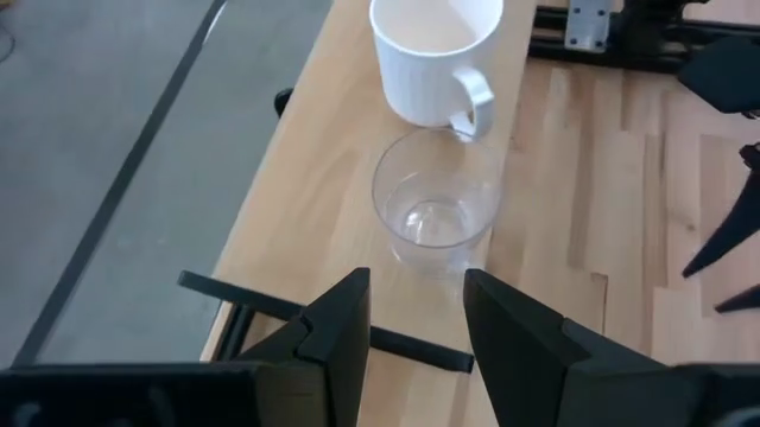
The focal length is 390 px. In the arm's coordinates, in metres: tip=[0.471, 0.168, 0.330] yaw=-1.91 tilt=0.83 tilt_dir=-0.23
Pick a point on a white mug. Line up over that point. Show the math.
White mug: at (432, 56)
Where the gripper would land: (430, 352)
Offset right in the image ≈ 0.013 m
Offset up in the image ≈ 0.161 m
Image right, in the arm's axes = (cos(yaw), sin(yaw)) = (cos(-1.91), sin(-1.91)) = (-0.333, -0.943)
Image up, in the arm's axes = (-sin(yaw), cos(yaw)) = (0.943, -0.333)
Move = offset right · image right + offset up · image up = 0.013 · (-0.333, -0.943) + 0.161 · (0.943, -0.333) = (0.147, -0.066) m
Goal = tip + move = (0.471, 0.168) + (0.147, -0.066) = (0.618, 0.102) m
Length of the move = √(0.147² + (-0.066)²) = 0.161 m
Lined up to begin with (within 0.02 m)? 0.161 ≥ 0.02, so no
